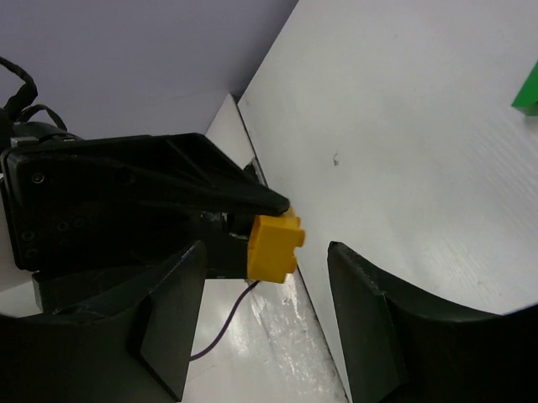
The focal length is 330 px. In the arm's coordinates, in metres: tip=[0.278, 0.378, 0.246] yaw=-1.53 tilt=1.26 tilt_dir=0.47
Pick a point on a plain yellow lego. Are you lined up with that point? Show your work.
Plain yellow lego: pixel (275, 237)
Where the gripper would land if it went straight down: (290, 247)
Gap right in the picture: about -0.005 m
Gap up in the picture: about 0.005 m
Picture right, in the arm's axes = (cos(yaw), sin(yaw)) = (cos(-1.53), sin(-1.53)) = (0.041, -0.999)
Picture up, in the arm's axes = (-sin(yaw), cos(yaw)) = (0.999, 0.041)
Move = gap right * picture right + gap up * picture up = -0.005 * (0.041, -0.999) + 0.005 * (0.999, 0.041) = (0.005, 0.005) m
Target = tip + move = (0.278, 0.378) + (0.005, 0.005) = (0.283, 0.383) m
Distance to move = sqrt(0.005^2 + 0.005^2) = 0.007 m
Lined up (within 0.02 m)? 0.007 < 0.02, so yes
